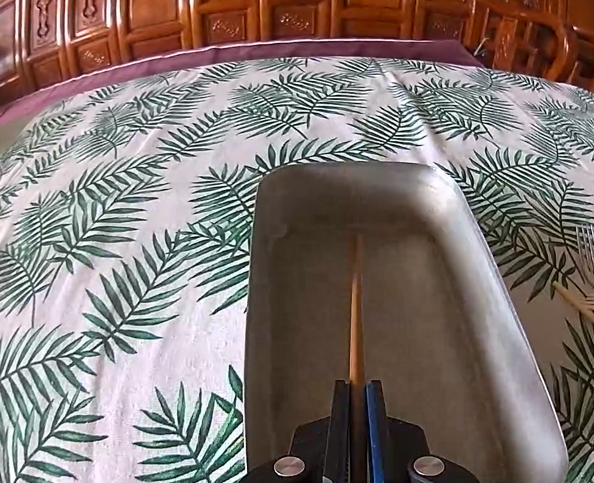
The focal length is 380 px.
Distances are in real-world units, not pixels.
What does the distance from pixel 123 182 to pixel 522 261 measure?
13.97 inches

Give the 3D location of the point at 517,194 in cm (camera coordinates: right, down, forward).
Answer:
(19.6, -4.9, 29.9)

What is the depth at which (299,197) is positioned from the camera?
0.243 meters

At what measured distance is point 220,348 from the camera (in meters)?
0.206

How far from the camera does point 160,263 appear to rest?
258 millimetres

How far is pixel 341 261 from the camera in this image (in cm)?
24.5

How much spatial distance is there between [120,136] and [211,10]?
2.906 feet

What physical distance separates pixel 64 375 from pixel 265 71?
1.566 ft

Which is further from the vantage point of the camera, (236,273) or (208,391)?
(236,273)

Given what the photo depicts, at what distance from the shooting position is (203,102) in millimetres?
455

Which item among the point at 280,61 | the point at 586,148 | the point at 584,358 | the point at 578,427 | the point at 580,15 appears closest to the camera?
the point at 578,427

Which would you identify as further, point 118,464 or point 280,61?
point 280,61

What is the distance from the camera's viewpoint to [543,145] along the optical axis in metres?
0.375

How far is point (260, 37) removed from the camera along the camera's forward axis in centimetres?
110.0

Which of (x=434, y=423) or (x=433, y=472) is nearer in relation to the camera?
(x=433, y=472)

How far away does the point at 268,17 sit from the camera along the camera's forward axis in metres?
1.061

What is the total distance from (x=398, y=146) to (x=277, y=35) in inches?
37.76

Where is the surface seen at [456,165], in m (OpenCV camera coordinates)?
(0.146, -0.075, 0.327)

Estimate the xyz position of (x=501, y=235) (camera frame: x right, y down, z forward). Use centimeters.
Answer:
(15.7, -0.8, 26.2)

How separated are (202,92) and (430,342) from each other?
44.2 cm

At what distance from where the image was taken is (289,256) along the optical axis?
0.248 m

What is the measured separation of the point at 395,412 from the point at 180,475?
115 millimetres

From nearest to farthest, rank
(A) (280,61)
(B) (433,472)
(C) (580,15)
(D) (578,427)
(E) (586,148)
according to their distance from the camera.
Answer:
(B) (433,472)
(D) (578,427)
(E) (586,148)
(A) (280,61)
(C) (580,15)
